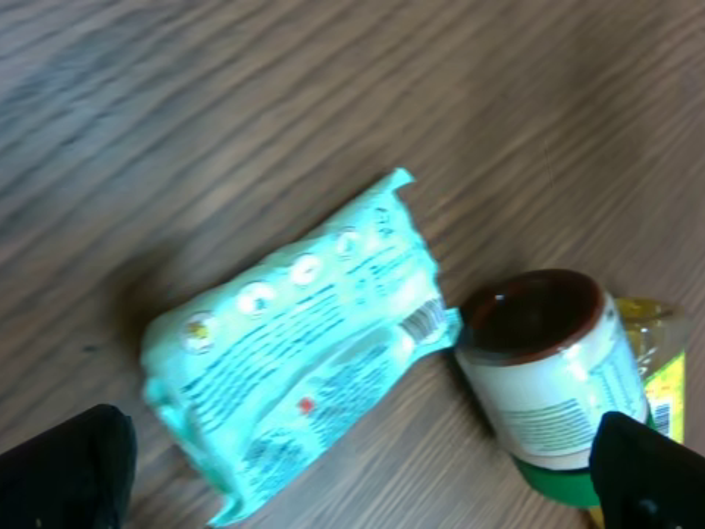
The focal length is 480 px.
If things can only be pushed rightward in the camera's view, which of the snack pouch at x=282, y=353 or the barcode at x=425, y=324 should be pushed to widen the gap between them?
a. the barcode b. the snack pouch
a. the barcode

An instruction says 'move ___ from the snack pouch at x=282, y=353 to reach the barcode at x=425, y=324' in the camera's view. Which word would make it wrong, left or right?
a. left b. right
a. left

